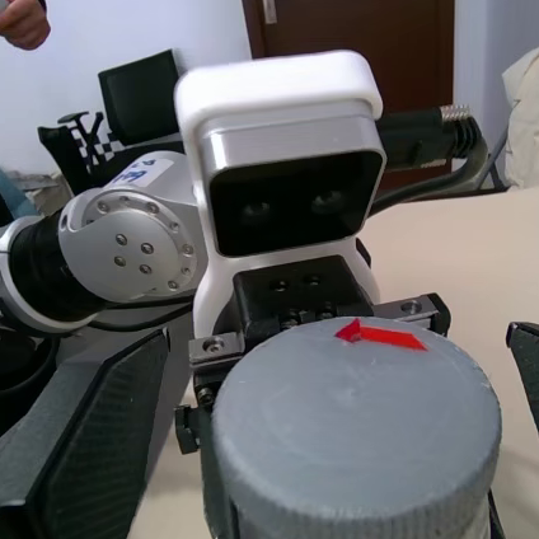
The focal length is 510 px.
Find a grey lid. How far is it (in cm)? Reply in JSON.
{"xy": [359, 448], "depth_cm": 7.0}
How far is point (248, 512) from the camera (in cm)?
7.1
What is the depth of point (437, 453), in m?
0.071
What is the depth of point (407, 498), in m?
0.065
